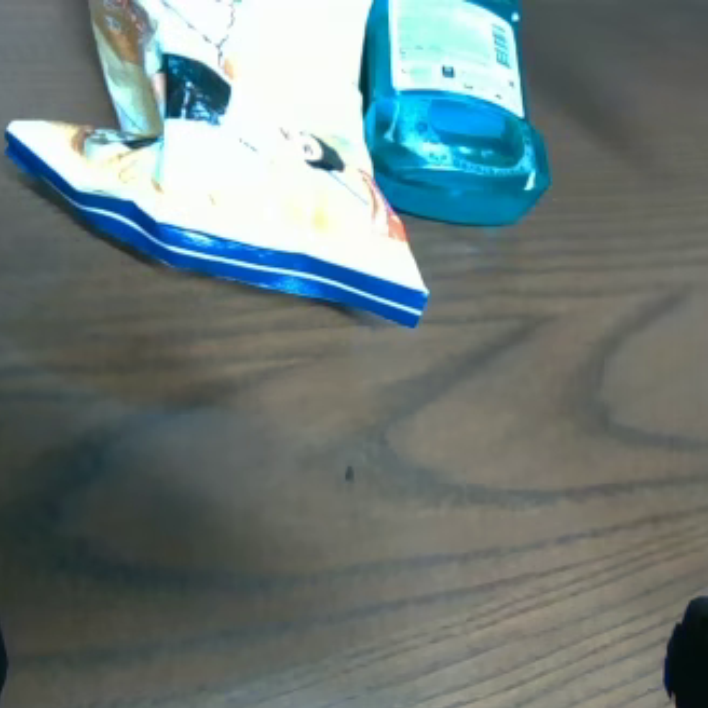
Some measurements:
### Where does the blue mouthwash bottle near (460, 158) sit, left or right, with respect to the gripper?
Right.

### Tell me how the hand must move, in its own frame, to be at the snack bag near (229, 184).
3.2 centimetres left, 3.4 centimetres up, 15.3 centimetres forward.

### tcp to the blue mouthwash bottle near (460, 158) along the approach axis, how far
20.6 centimetres.

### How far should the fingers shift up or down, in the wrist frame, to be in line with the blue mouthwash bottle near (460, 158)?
3.4 centimetres up.

